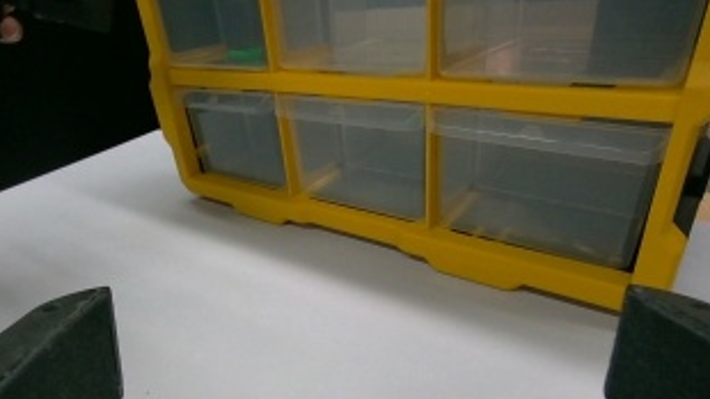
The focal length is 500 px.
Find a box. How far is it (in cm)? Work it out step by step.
Position in the image: (546, 180)
Edge pixels: (440, 179), (648, 198)
Size in pixels = sqrt((648 - 440)^2 + (198 - 179)^2) = 209 px
Physical size ≈ 11.0 cm
Depth = focal length * physical size / size in pixels = 500 * 11.0 / 209 = 26.3 cm
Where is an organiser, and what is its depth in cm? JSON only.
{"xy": [466, 127], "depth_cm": 27.0}
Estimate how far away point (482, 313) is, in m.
0.288
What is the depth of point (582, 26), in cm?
22.5
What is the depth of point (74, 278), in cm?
38.1
